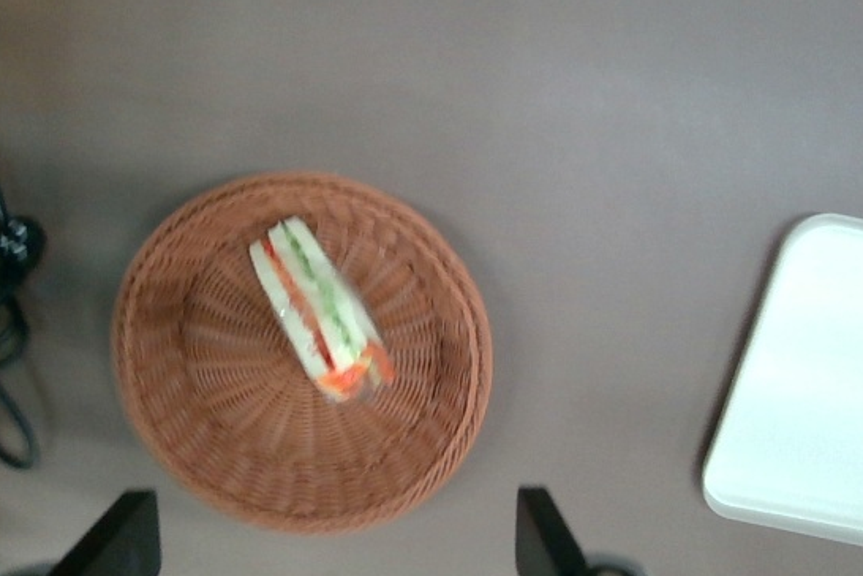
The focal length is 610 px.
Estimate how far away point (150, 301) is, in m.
0.468
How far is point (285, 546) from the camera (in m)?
0.570
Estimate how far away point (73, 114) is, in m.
0.480
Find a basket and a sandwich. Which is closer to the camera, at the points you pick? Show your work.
Basket: at (192, 428), depth ≈ 51.2 cm
Sandwich: at (321, 310), depth ≈ 41.2 cm
Comparison: 41.2 < 51.2
Closer to the camera: sandwich
